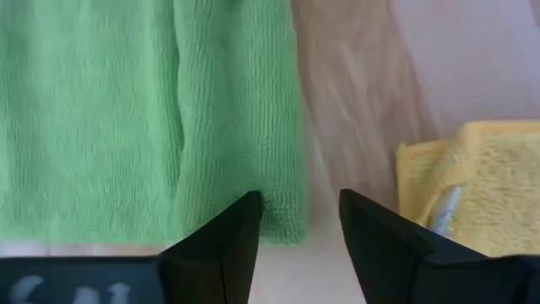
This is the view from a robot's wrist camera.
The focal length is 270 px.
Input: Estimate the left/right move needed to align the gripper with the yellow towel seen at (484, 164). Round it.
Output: About 3 in to the right, I think.
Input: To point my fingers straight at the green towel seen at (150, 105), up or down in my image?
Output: Nudge it up.
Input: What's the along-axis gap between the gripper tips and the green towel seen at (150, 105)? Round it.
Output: 1 in forward.
